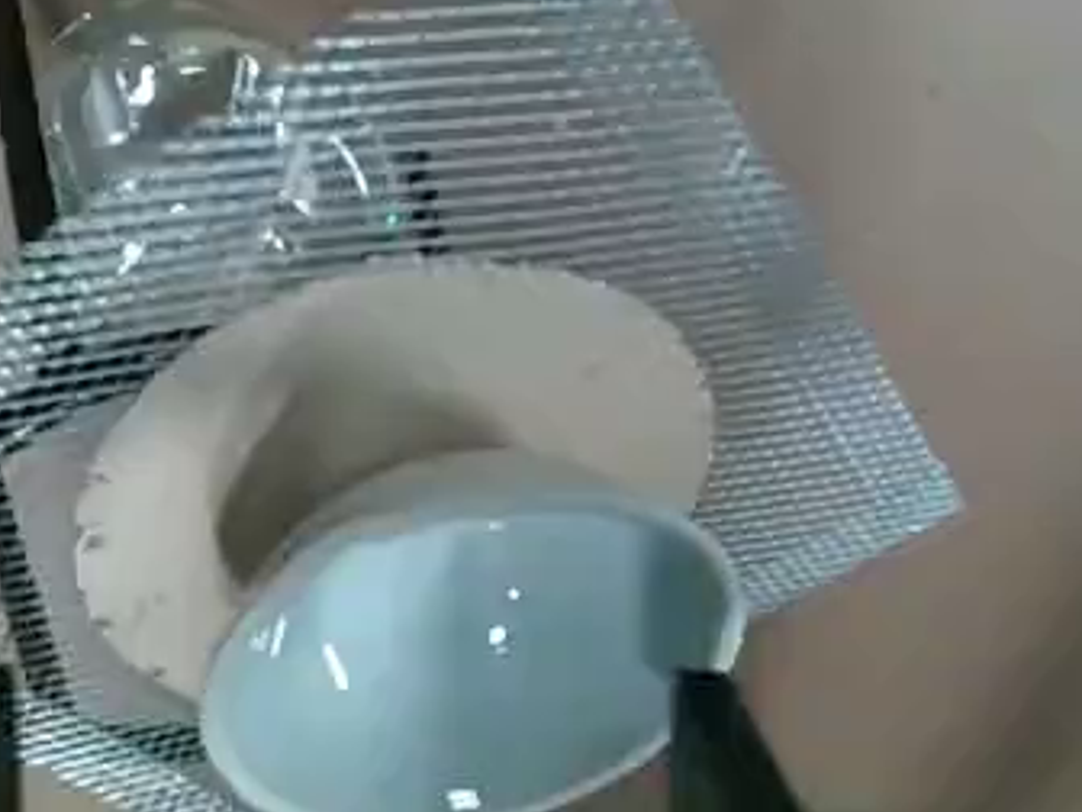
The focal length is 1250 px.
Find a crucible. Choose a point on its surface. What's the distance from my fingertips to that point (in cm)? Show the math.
Where the fingertips would meet: pixel (351, 700), depth ≈ 15.6 cm
Crucible: pixel (462, 665), depth ≈ 14.7 cm
Ahead = object depth - fingertip depth = 14.7 - 15.6 = -0.9 cm
Right of the fingertips ≈ 1.3 cm
Down from the fingertips ≈ -0.7 cm
Distance = sqrt(ahead^2 + right^2 + down^2) = sqrt((-0.9)^2 + 1.3^2 + (-0.7)^2) = 1.7 cm
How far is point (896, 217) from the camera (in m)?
0.34
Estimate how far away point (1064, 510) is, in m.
0.46
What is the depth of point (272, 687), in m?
0.14
